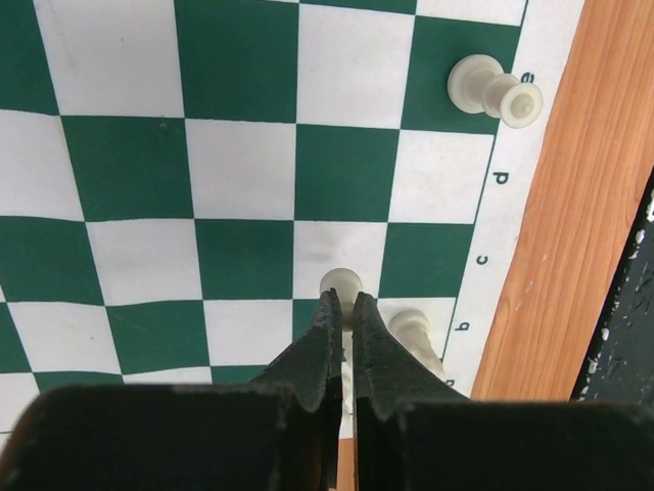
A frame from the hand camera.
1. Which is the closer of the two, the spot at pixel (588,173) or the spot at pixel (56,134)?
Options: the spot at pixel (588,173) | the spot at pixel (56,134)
the spot at pixel (56,134)
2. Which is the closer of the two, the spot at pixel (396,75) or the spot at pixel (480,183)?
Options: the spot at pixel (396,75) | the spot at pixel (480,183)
the spot at pixel (396,75)
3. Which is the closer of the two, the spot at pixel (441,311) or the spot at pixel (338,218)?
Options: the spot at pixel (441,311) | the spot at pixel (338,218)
the spot at pixel (338,218)
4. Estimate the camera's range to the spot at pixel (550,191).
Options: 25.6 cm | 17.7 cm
17.7 cm
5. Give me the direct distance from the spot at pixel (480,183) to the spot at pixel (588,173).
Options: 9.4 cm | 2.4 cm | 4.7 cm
4.7 cm
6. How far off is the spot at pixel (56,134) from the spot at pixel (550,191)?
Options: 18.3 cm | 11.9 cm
18.3 cm
